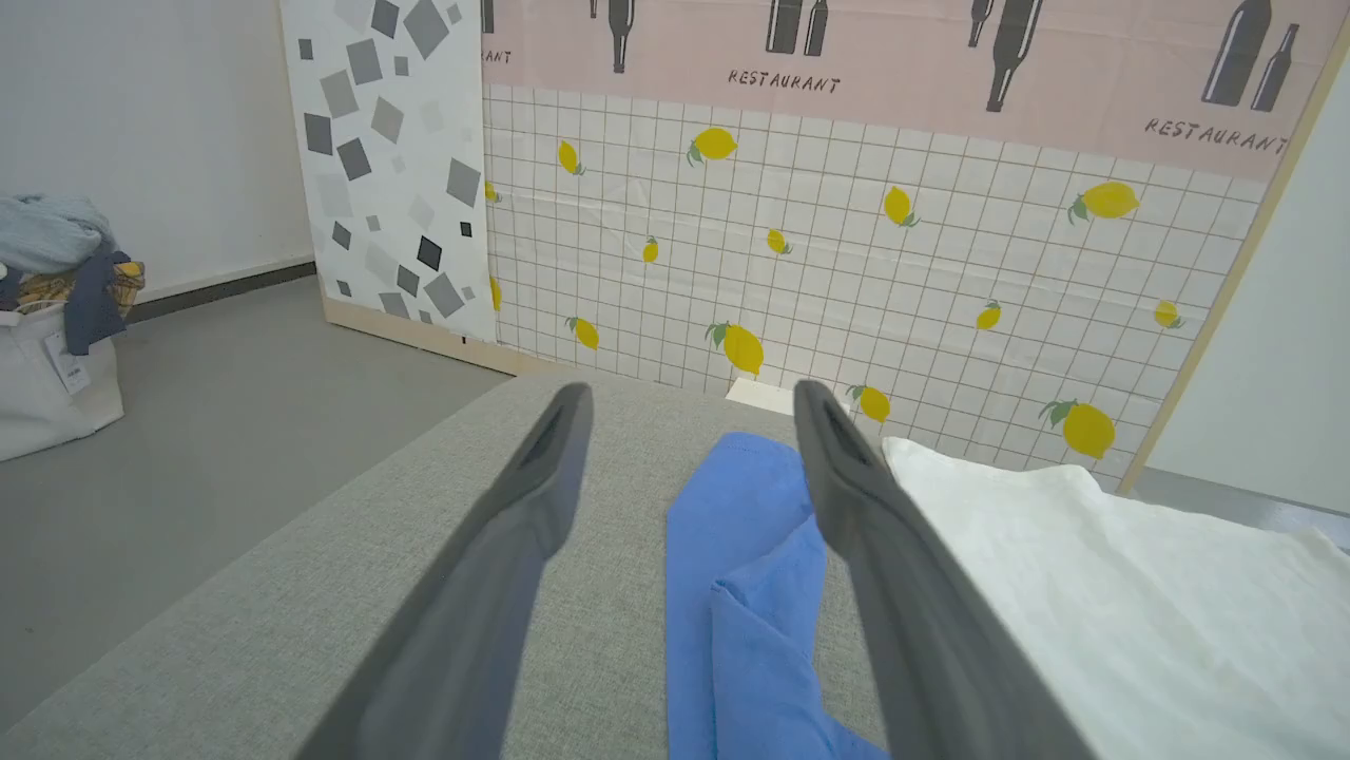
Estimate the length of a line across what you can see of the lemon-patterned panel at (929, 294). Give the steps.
Physical size ≈ 126.7 cm
Opposite edges: (488, 227), (1196, 336)
Size in pixels = √((1196 - 488)² + (336 - 227)²) = 716 px
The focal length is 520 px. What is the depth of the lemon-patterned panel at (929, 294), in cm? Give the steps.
Distance = focal length × physical size / size in pixels = 520 × 126.7 / 716 = 92.0 cm
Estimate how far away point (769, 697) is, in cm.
22.7
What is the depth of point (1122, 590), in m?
0.300
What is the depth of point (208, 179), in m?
1.431
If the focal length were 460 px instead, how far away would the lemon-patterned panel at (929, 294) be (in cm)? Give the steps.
Distance = focal length × physical size / size in pixels = 460 × 126.7 / 716 = 81.4 cm
